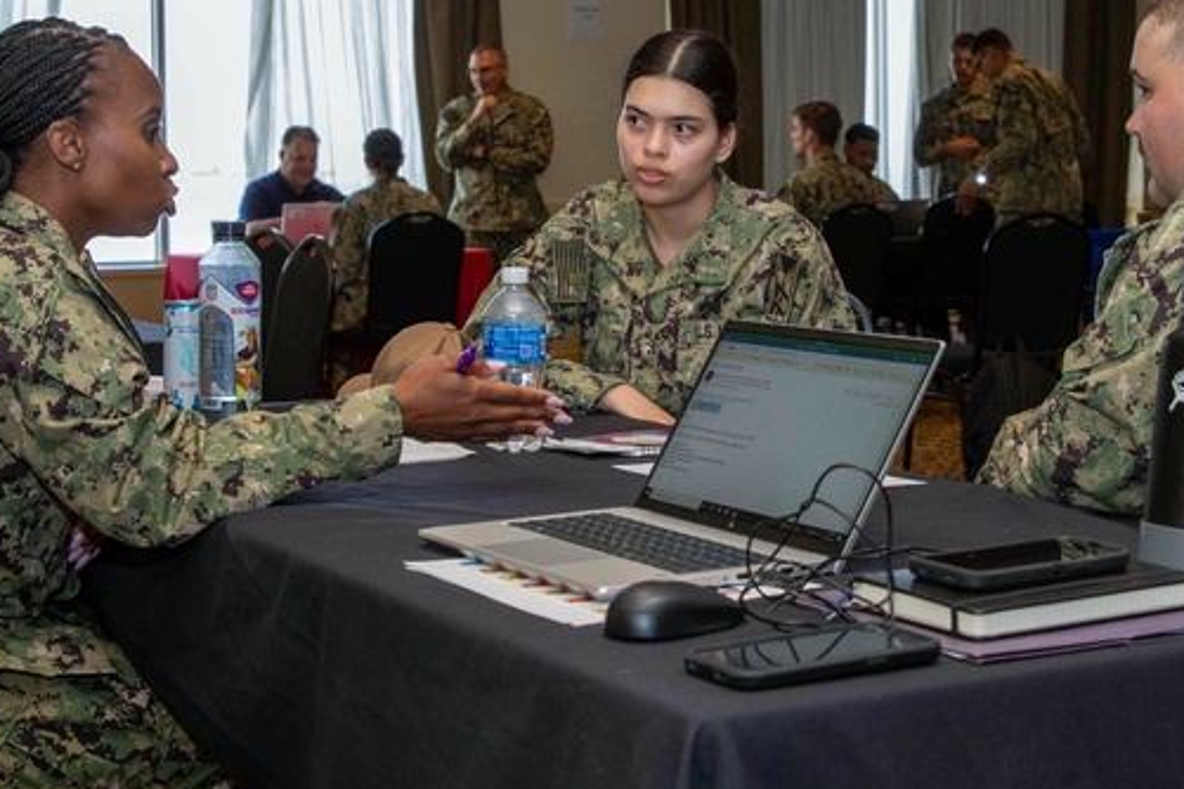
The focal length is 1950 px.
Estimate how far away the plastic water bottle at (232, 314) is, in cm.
265.6
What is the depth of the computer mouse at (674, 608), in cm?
132.4
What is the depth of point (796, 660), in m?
1.21
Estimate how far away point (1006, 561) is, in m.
1.35
